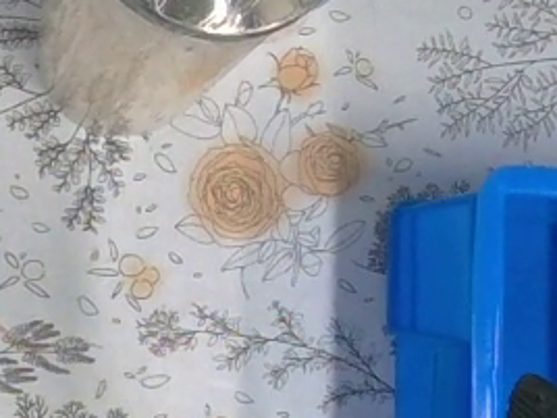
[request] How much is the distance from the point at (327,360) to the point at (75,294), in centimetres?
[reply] Roughly 10.5 cm in a straight line.
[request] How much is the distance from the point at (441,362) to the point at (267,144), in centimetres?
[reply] Roughly 11.1 cm in a straight line.
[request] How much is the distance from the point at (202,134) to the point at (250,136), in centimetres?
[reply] Roughly 2.0 cm in a straight line.
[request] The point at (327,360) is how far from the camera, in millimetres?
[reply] Looks like 363 mm.
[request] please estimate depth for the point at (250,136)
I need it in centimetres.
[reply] Maybe 36.2 cm.
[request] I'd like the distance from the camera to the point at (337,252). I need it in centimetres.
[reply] The depth is 36.9 cm.
